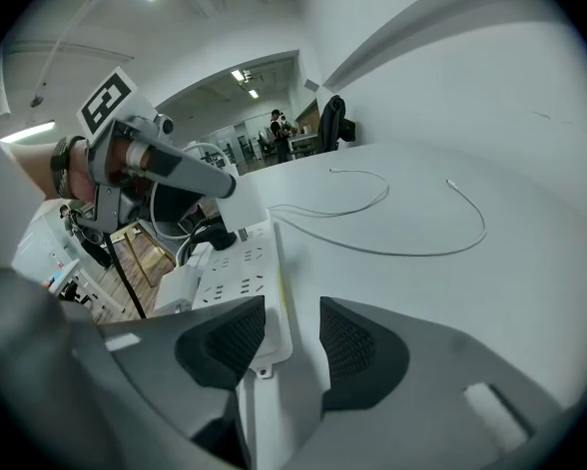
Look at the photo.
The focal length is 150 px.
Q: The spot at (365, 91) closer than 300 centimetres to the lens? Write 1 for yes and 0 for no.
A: 1
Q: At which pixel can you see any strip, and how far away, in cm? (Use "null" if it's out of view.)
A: (248, 276), 14.5 centimetres
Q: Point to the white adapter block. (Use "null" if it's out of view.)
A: (178, 290)
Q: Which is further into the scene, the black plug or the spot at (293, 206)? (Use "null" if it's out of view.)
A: The spot at (293, 206) is more distant.
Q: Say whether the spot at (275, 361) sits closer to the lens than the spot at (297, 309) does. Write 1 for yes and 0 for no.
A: 1
